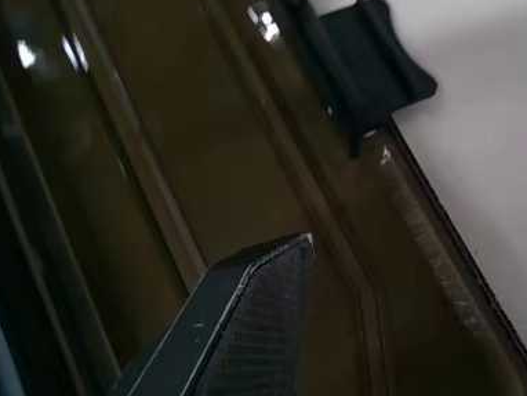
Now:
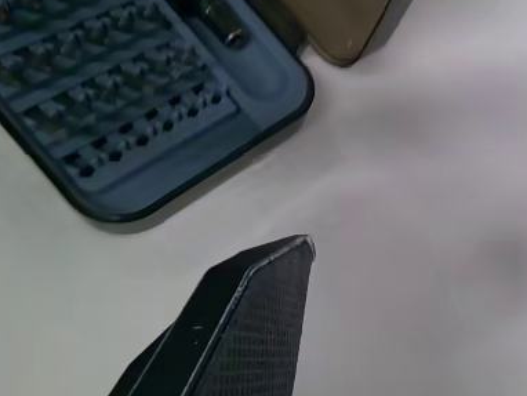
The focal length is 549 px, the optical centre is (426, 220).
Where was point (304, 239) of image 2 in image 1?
on the gripper
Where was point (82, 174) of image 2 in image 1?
out of view
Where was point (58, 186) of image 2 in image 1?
out of view
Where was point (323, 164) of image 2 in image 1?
hidden
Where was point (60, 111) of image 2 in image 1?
out of view
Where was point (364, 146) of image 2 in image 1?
hidden
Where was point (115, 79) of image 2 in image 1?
out of view
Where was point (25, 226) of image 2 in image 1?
out of view
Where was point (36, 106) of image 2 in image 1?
out of view
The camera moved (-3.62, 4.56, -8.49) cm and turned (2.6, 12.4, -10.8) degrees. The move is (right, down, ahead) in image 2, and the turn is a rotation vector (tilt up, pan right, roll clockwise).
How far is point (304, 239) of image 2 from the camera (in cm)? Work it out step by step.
In image 1: it moves with the camera, so can't triangulate
Depth ≈ 10.2 cm
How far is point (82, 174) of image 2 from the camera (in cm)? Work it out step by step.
In image 1: out of view, so can't triangulate
Depth ≈ 15.4 cm
